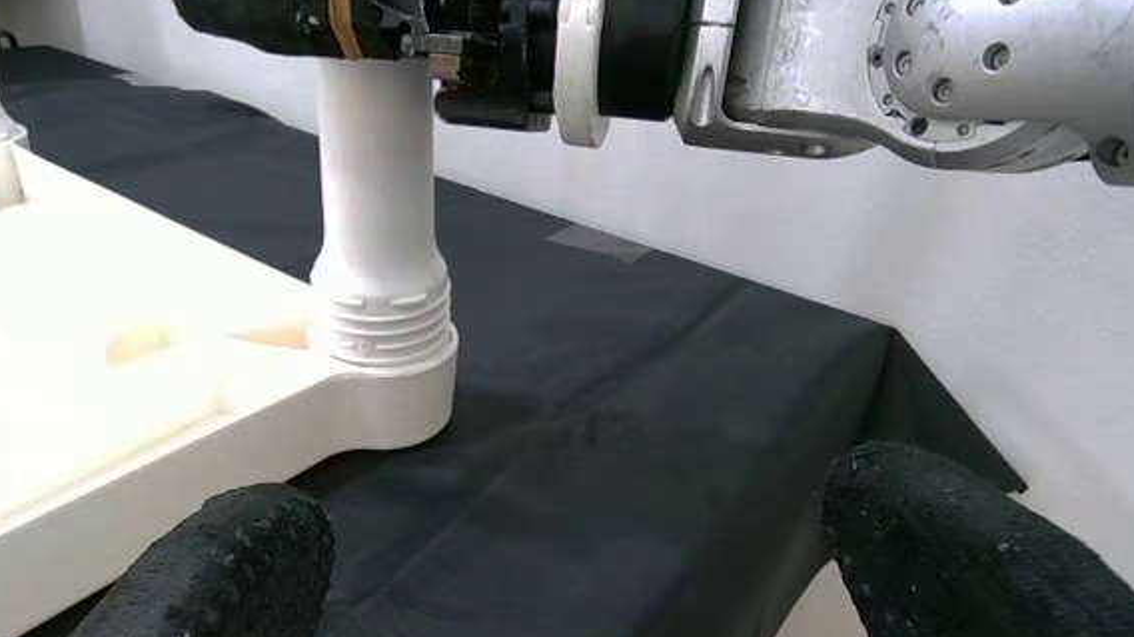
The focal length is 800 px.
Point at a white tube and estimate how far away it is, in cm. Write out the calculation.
Pixel: (382, 278)
Opposite edges: (324, 216), (431, 208)
Span in pixels = √((431 - 324)² + (216 - 208)²) = 107 px
True span ≈ 3.7 cm
Distance = focal length × true span / span in pixels = 800 × 3.7 / 107 = 27.7 cm
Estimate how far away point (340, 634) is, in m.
0.23
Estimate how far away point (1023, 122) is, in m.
0.17
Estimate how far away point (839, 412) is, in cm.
39.7
